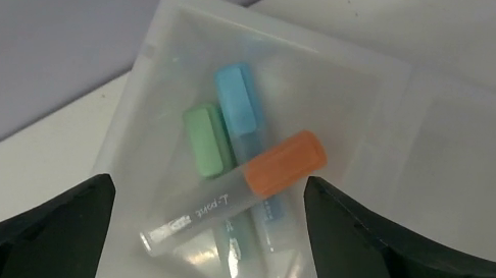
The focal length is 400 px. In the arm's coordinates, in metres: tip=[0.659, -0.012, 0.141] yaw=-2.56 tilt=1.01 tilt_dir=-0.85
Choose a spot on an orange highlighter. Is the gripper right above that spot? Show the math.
Orange highlighter: pixel (287, 163)
Going straight down, the gripper lands at: (245, 185)
Offset right in the image ≈ 0.024 m
Offset up in the image ≈ 0.012 m
Image right, in the arm's axes = (cos(yaw), sin(yaw)) = (cos(-2.56), sin(-2.56)) = (-0.836, -0.549)
Image up, in the arm's axes = (-sin(yaw), cos(yaw)) = (0.549, -0.836)
Move = offset right × image right + offset up × image up = 0.024 × (-0.836, -0.549) + 0.012 × (0.549, -0.836) = (-0.013, -0.023) m
Goal = tip + move = (0.659, -0.012) + (-0.013, -0.023) = (0.646, -0.035) m
Length of the move = √((-0.013)² + (-0.023)²) = 0.026 m
Lined up (within 0.02 m)? 0.026 ≥ 0.02, so no
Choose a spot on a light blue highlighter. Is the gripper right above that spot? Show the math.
Light blue highlighter: pixel (239, 102)
Going straight down, the gripper lands at: (245, 185)
Offset right in the image ≈ -0.004 m
Offset up in the image ≈ 0.050 m
Image right, in the arm's axes = (cos(yaw), sin(yaw)) = (cos(-2.56), sin(-2.56)) = (-0.836, -0.549)
Image up, in the arm's axes = (-sin(yaw), cos(yaw)) = (0.549, -0.836)
Move = offset right × image right + offset up × image up = -0.004 × (-0.836, -0.549) + 0.050 × (0.549, -0.836) = (0.031, -0.040) m
Goal = tip + move = (0.659, -0.012) + (0.031, -0.040) = (0.690, -0.052) m
Length of the move = √(0.031² + (-0.040)²) = 0.051 m
Lined up (within 0.02 m)? 0.051 ≥ 0.02, so no
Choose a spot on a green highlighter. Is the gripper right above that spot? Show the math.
Green highlighter: pixel (206, 141)
Going straight down, the gripper lands at: (245, 185)
Offset right in the image ≈ -0.024 m
Offset up in the image ≈ 0.027 m
Image right, in the arm's axes = (cos(yaw), sin(yaw)) = (cos(-2.56), sin(-2.56)) = (-0.836, -0.549)
Image up, in the arm's axes = (-sin(yaw), cos(yaw)) = (0.549, -0.836)
Move = offset right × image right + offset up × image up = -0.024 × (-0.836, -0.549) + 0.027 × (0.549, -0.836) = (0.035, -0.009) m
Goal = tip + move = (0.659, -0.012) + (0.035, -0.009) = (0.694, -0.021) m
Length of the move = √(0.035² + (-0.009)²) = 0.036 m
Lined up (within 0.02 m)? 0.036 ≥ 0.02, so no
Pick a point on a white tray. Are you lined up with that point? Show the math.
White tray: pixel (162, 5)
Going straight down, the gripper lands at: (245, 185)
Offset right in the image ≈ -0.031 m
Offset up in the image ≈ 0.086 m
Image right, in the arm's axes = (cos(yaw), sin(yaw)) = (cos(-2.56), sin(-2.56)) = (-0.836, -0.549)
Image up, in the arm's axes = (-sin(yaw), cos(yaw)) = (0.549, -0.836)
Move = offset right × image right + offset up × image up = -0.031 × (-0.836, -0.549) + 0.086 × (0.549, -0.836) = (0.073, -0.055) m
Goal = tip + move = (0.659, -0.012) + (0.073, -0.055) = (0.732, -0.067) m
Length of the move = √(0.073² + (-0.055)²) = 0.091 m
Lined up (within 0.02 m)? 0.091 ≥ 0.02, so no
